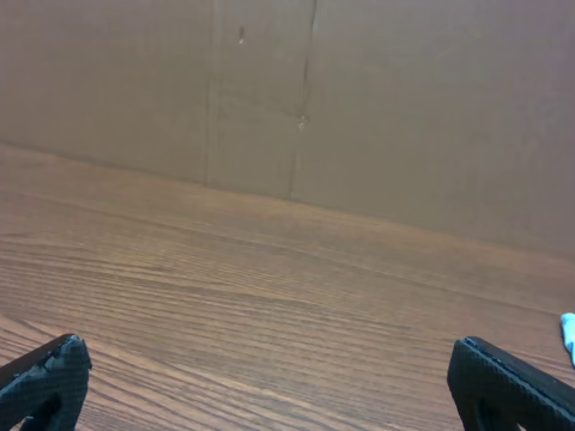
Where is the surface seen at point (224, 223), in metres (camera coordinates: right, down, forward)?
(-0.090, 0.011, 0.548)

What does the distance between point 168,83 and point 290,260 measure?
1.149ft

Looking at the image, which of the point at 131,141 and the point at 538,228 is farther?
the point at 131,141

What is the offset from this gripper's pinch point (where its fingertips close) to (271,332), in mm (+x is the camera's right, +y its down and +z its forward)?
(-11, 75, 269)

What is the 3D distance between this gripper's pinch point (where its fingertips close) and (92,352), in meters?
0.279

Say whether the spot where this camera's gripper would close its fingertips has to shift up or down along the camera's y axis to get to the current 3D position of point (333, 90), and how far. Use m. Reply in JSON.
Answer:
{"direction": "up", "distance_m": 0.215}

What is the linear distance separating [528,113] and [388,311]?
1.110 ft

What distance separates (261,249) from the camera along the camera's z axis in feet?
1.631

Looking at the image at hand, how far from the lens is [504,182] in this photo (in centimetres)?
57.0

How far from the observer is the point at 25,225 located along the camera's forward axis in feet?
1.545

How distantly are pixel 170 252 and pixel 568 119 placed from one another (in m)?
0.539

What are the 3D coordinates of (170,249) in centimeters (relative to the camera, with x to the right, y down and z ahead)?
(-14.3, 4.2, 46.8)

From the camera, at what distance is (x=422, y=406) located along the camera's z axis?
1.026 feet

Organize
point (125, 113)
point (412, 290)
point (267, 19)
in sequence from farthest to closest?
point (125, 113)
point (267, 19)
point (412, 290)

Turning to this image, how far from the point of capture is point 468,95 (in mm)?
532

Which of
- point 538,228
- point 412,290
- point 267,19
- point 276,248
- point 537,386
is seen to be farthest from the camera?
point 538,228

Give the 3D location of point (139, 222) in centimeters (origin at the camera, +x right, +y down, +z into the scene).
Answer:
(-20.2, 0.9, 51.9)

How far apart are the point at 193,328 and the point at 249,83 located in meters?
0.380

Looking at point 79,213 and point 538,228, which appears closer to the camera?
point 79,213

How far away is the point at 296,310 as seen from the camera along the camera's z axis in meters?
0.398

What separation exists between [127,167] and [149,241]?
0.264 metres

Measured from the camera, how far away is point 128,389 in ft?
0.940

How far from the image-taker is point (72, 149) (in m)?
0.693

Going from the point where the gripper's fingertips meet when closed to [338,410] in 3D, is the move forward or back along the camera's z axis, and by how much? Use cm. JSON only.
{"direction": "forward", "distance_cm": 20.4}

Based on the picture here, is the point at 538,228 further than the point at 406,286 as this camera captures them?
Yes

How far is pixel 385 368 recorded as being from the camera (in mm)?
344

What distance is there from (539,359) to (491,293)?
10.3cm
